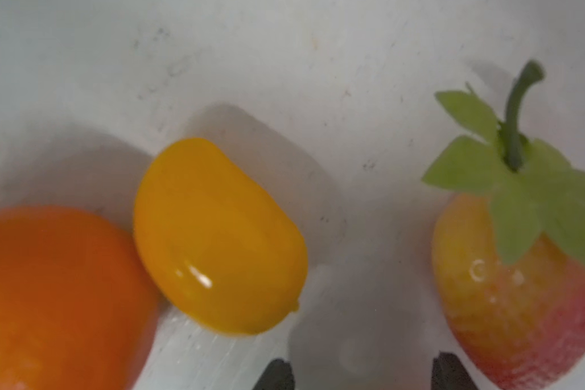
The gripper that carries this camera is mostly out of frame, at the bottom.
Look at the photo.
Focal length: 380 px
the nearby kumquat seen at (215, 235) distance from fingertips (mm): 49
